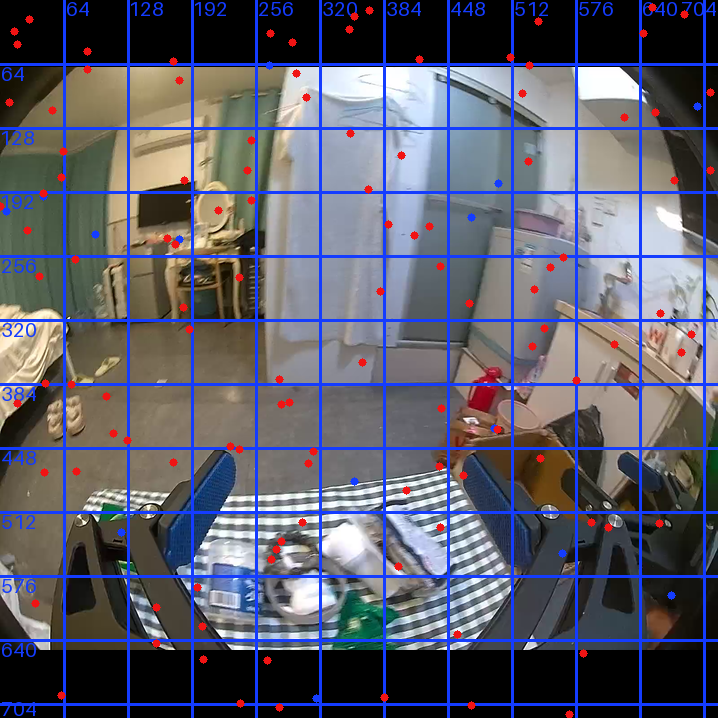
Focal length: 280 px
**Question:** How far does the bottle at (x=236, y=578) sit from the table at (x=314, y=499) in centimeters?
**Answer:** 16 cm

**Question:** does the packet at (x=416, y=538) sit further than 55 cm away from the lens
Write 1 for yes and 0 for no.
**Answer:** 0

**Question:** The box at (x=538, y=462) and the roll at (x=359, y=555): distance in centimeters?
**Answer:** 45 cm

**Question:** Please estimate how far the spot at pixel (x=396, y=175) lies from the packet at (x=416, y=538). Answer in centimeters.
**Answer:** 145 cm

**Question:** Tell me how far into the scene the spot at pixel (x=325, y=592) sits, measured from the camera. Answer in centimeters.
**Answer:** 20 cm

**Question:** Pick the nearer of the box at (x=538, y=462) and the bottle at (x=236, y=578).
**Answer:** the bottle

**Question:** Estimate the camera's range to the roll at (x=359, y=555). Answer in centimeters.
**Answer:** 24 cm

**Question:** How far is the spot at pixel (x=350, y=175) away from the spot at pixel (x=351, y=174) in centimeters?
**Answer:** 1 cm

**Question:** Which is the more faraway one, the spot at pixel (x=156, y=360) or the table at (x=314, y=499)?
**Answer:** the spot at pixel (x=156, y=360)

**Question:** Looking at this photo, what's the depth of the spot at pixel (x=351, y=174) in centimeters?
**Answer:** 102 cm

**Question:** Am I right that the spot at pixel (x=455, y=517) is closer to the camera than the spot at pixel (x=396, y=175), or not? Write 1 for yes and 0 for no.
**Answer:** 1

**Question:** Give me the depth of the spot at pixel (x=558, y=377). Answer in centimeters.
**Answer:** 101 cm

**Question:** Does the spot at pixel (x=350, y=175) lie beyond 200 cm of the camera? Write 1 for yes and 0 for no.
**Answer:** 0

